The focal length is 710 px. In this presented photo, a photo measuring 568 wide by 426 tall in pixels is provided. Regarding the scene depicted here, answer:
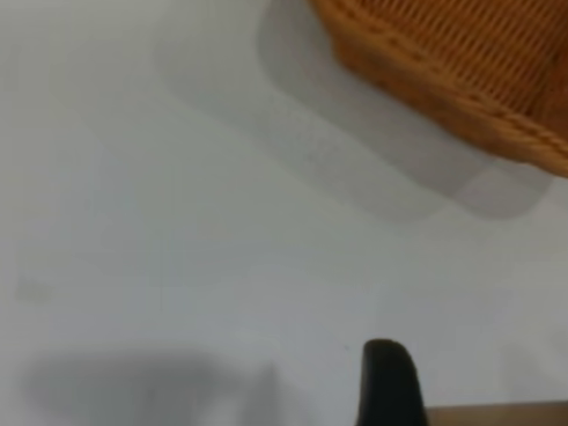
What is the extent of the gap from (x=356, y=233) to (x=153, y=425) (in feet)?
0.512

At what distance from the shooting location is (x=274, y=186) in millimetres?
413

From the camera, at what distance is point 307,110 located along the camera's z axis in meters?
0.426

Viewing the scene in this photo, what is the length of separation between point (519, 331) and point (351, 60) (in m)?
0.187

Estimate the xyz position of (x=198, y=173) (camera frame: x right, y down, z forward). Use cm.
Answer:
(-4.9, -2.3, 40.7)

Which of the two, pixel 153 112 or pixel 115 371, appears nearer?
pixel 115 371

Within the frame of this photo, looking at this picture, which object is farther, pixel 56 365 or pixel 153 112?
pixel 153 112

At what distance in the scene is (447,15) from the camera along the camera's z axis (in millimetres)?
443

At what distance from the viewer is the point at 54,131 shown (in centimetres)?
39.9

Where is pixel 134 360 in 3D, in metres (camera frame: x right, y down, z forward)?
(-0.080, 0.079, 0.379)

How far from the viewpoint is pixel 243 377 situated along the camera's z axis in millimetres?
386

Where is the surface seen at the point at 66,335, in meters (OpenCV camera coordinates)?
(-0.116, 0.065, 0.377)

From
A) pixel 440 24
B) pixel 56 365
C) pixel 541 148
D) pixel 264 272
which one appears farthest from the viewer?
pixel 440 24

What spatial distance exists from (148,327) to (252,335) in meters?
0.057

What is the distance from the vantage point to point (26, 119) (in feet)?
1.306

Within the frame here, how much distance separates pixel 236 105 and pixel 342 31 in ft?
0.316

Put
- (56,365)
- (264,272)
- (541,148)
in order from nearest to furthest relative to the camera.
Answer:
(541,148) < (56,365) < (264,272)

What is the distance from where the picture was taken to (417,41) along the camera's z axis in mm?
437

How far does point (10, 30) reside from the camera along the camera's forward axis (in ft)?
1.338

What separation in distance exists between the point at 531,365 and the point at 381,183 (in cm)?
13.7

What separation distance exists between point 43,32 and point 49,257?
0.428 feet

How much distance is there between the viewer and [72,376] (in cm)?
37.3
